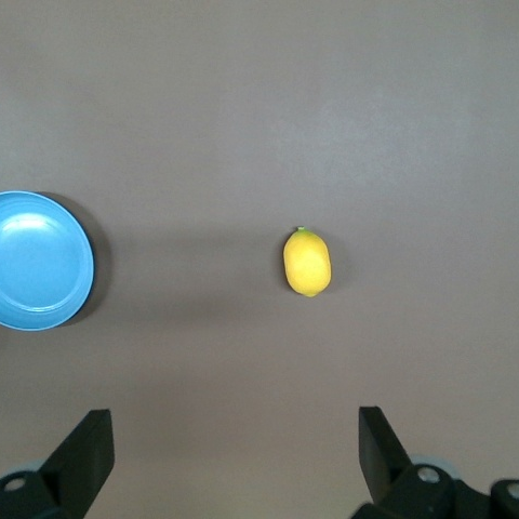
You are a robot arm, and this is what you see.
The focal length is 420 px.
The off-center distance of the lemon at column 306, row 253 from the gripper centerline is 7 cm right.
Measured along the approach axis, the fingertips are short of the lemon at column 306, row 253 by 38 cm.
